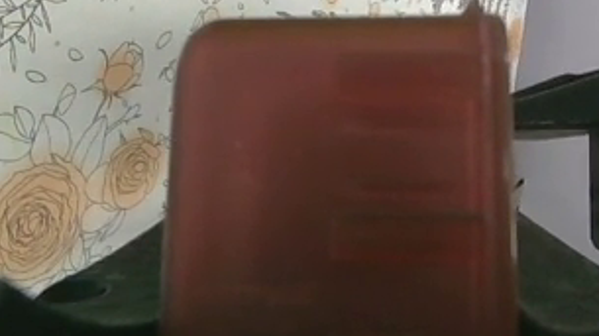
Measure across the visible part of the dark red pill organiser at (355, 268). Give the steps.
Real size ~ 3.1 cm
Edges: (163, 273), (513, 265)
Size in the image = sqrt((513 - 163)**2 + (273 - 265)**2) = 350 px
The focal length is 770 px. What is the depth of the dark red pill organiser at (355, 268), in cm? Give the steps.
Distance from the camera = focal length * real size / size in the image = 770 * 3.1 / 350 = 6.8 cm
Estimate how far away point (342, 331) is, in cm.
6.5
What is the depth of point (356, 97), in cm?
7.0
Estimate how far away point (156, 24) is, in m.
0.271
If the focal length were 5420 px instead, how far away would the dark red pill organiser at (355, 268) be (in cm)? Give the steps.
Distance from the camera = focal length * real size / size in the image = 5420 * 3.1 / 350 = 48.0 cm
